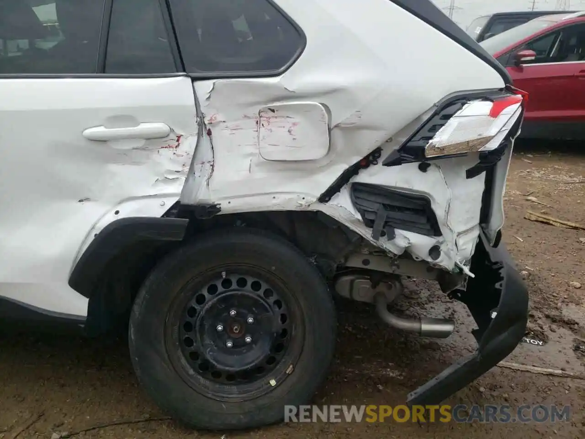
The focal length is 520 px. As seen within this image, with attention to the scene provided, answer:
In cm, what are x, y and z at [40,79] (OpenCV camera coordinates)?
(-97, -54, 201)

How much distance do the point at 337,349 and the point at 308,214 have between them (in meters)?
1.02

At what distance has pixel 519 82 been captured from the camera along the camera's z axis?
22.4 feet

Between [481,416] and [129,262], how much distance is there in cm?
174

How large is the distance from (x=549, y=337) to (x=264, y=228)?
1.93 metres

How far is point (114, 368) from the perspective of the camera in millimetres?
2682

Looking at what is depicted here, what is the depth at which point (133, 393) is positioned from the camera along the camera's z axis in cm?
251

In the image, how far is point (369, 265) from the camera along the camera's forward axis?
2273mm

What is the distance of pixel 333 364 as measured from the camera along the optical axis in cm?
275

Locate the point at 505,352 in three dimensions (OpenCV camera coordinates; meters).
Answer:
(0.85, 0.53, 2.08)

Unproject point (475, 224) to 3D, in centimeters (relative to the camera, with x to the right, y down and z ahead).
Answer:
(76, 2, 216)

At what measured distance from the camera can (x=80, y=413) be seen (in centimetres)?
238

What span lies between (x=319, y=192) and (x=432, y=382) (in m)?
0.89

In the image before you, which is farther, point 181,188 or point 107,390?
point 107,390

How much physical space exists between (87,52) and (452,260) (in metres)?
1.67

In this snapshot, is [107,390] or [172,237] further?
[107,390]

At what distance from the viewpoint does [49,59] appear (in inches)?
81.3

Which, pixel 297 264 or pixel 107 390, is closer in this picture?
pixel 297 264

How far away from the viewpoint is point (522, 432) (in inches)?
92.3

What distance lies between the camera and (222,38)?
205cm

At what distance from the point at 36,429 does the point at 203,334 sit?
851 millimetres
